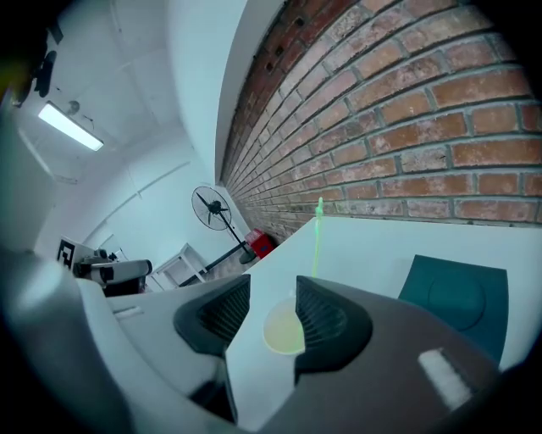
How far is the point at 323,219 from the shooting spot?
535 mm

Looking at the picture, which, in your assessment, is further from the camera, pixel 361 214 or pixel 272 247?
pixel 272 247

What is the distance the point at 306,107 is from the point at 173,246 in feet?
9.599

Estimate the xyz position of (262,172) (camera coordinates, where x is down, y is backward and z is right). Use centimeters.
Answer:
(-27.8, -81.1, -6.2)

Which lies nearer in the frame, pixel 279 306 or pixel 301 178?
pixel 279 306

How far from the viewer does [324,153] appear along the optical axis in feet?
1.243

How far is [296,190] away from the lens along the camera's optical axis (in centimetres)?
61.8

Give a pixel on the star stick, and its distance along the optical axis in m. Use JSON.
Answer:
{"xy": [317, 237], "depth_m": 0.441}

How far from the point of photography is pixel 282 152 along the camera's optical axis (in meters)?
0.545

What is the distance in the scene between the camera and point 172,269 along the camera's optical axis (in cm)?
212.5

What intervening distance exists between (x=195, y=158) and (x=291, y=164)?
2496 millimetres

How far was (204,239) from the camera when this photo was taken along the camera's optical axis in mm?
2397

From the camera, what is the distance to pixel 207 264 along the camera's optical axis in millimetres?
2433

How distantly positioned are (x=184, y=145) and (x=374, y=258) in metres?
3.117

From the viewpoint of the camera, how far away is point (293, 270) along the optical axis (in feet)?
1.160

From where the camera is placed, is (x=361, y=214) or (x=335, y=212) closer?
(x=361, y=214)

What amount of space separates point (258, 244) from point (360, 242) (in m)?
1.136

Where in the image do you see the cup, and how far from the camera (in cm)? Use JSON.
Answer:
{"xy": [283, 328], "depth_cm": 20.7}

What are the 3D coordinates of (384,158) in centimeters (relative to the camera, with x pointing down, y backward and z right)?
(-13.9, -23.7, 27.4)
